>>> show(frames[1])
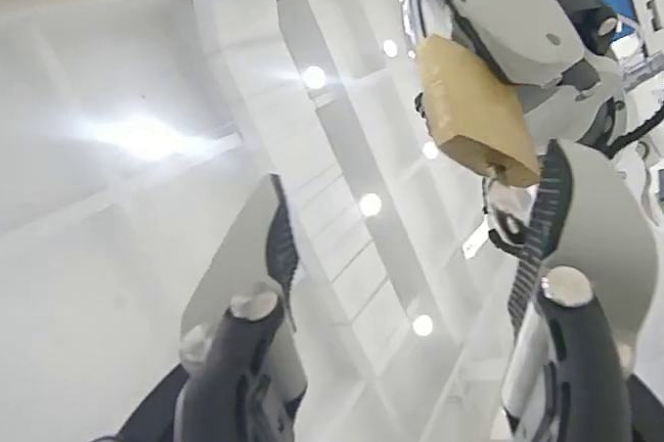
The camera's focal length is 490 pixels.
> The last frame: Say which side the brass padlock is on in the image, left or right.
Right.
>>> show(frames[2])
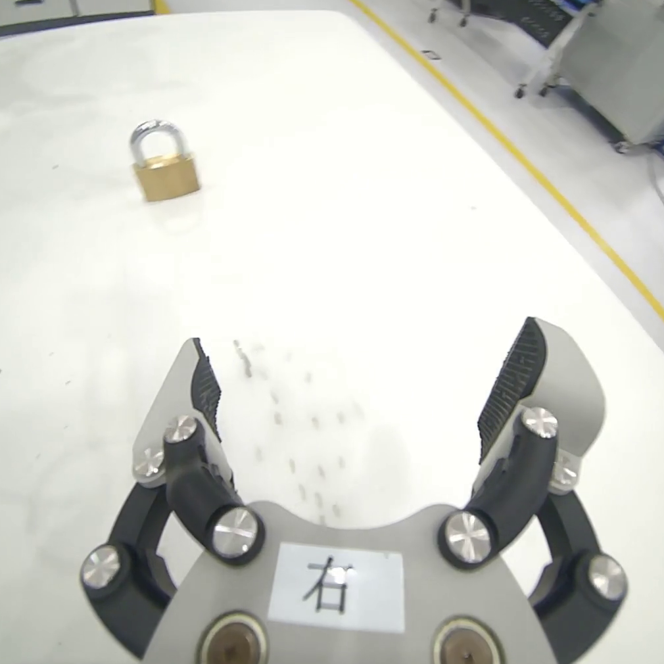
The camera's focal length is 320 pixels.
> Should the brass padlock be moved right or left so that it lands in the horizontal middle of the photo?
Right.
